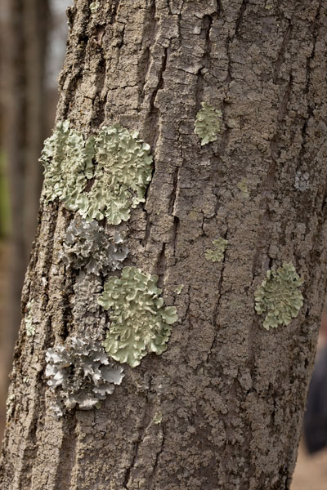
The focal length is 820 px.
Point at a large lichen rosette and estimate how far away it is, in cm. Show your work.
Pixel: (136, 316)
Opposite edges: (132, 267), (139, 363)
Apparent size = sqrt((139 - 132)^2 + (363 - 267)^2) = 96 px
True size: about 8.7 cm
Distance from the camera = focal length * true size / apparent size = 820 * 8.7 / 96 = 74.3 cm
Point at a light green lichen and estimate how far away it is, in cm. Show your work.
Pixel: (100, 166)
Opposite edges: (40, 159), (148, 182)
Apparent size = sqrt((148 - 40)^2 + (182 - 159)^2) = 110 px
True size: about 10.0 cm
Distance from the camera = focal length * true size / apparent size = 820 * 10.0 / 110 = 74.5 cm
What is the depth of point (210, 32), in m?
0.717
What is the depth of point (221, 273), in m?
0.732
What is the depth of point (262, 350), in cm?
74.9
